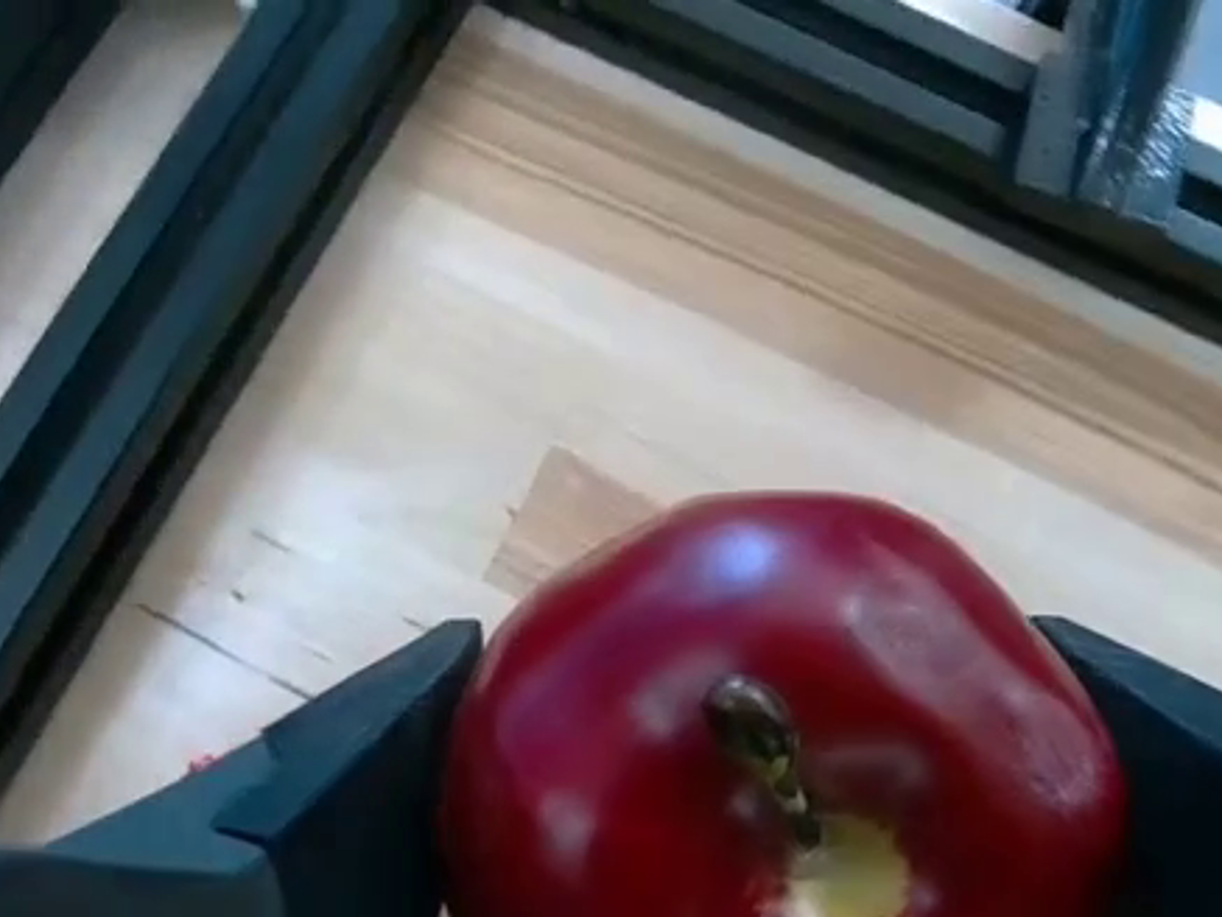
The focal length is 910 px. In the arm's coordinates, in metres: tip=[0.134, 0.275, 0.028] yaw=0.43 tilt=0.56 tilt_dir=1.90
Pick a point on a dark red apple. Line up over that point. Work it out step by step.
Dark red apple: pixel (787, 795)
Where the gripper would land: (760, 669)
Gap right in the picture ≈ -0.004 m
Gap up in the picture ≈ -0.011 m
Picture right, in the arm's axes = (cos(yaw), sin(yaw)) = (cos(0.43), sin(0.43)) = (0.909, 0.417)
Picture up, in the arm's axes = (-sin(yaw), cos(yaw)) = (-0.417, 0.909)
Move = gap right × picture right + gap up × picture up = -0.004 × (0.909, 0.417) + (-0.011) × (-0.417, 0.909) = (0.001, -0.012) m
New position = tip + move = (0.134, 0.275) + (0.001, -0.012) = (0.135, 0.263) m
Distance to move = √(0.001² + (-0.012)²) = 0.012 m
Already lined up (within 0.02 m)? 0.012 < 0.02, so yes
